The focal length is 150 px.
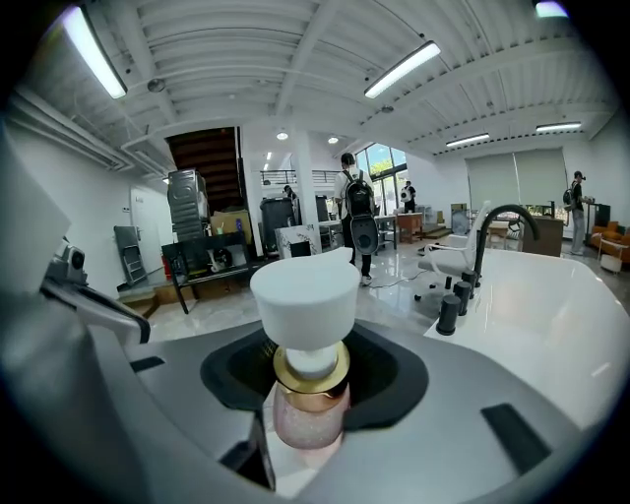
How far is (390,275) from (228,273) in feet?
6.933

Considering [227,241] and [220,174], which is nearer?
[227,241]

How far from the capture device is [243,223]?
2026 millimetres

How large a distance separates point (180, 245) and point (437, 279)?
9.828ft

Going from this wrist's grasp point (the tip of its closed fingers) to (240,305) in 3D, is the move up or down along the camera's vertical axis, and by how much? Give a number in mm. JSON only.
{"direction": "down", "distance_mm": 619}

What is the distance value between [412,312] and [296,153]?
8.751ft

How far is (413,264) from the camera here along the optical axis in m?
2.125

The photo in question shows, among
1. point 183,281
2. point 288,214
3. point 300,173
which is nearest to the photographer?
point 183,281

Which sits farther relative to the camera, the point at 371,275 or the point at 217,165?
the point at 217,165

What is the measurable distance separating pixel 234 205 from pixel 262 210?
4.682 feet

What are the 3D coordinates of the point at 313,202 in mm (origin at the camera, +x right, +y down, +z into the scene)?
(-38, -759, 2370)

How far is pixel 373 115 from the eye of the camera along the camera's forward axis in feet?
7.650

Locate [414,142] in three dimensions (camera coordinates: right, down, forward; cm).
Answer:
(278.0, -298.9, 318.9)

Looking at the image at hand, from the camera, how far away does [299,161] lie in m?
2.229

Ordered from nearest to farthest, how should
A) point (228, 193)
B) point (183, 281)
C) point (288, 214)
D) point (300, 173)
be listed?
1. point (183, 281)
2. point (300, 173)
3. point (288, 214)
4. point (228, 193)

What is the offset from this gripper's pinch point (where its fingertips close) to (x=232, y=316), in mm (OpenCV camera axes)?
(-863, 660, 1258)

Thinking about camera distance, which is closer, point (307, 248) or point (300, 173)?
point (307, 248)

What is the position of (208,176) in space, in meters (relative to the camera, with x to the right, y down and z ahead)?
(-2.287, -1.530, 2.579)

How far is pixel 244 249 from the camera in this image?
1651mm

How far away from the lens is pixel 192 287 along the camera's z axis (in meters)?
1.774

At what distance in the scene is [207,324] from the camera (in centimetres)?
122.0

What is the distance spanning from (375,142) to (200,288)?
183.08 inches

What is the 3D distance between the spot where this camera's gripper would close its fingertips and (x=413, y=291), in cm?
172.5

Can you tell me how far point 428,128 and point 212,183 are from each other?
5190 mm

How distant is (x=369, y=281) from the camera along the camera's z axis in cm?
180.9

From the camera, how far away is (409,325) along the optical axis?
3.199 ft

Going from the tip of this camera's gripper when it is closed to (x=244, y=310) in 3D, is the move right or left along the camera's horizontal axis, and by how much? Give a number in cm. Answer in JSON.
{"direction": "left", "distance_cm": 77.2}
